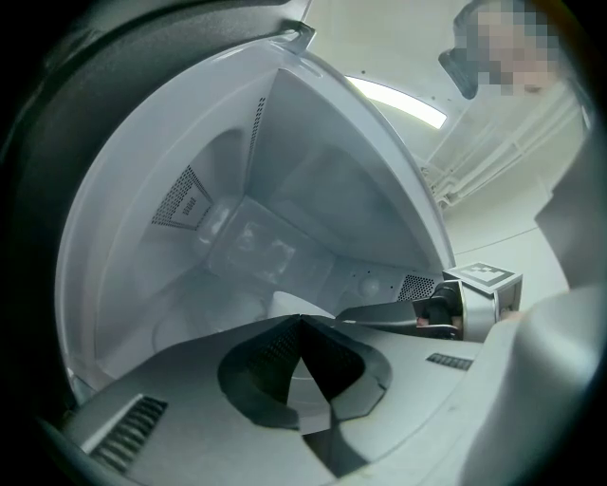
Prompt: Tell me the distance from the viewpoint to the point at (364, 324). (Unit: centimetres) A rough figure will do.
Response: That's 11cm.

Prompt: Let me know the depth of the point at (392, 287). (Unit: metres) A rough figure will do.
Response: 0.21m or so.

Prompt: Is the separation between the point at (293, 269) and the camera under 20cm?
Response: No.

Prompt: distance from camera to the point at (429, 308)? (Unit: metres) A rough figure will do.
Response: Close to 0.09m.

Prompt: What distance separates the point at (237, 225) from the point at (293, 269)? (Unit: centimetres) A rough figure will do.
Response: Looks like 16cm.

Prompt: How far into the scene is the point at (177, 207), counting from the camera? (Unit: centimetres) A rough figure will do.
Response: Maybe 11cm.

